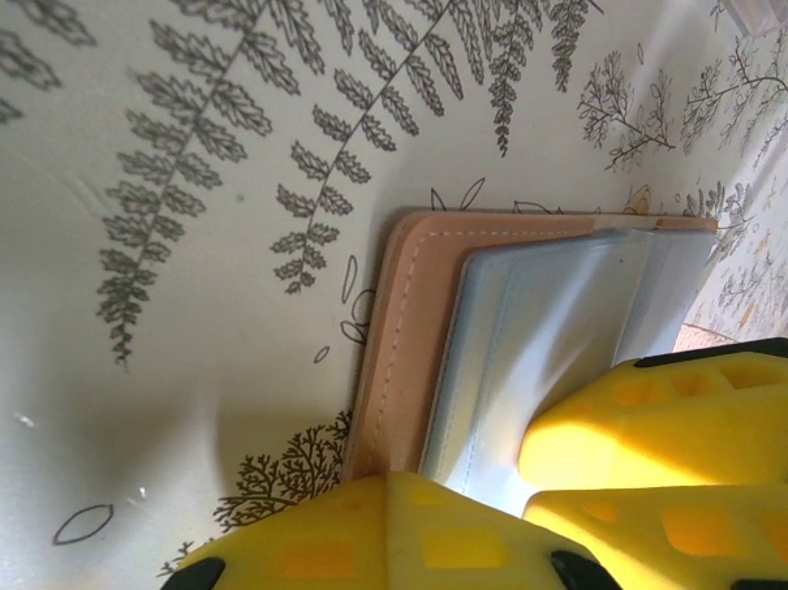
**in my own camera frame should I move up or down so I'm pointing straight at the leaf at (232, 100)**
up

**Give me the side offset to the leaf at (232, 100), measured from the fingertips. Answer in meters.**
0.017 meters to the left

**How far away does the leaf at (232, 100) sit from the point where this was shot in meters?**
0.053 meters

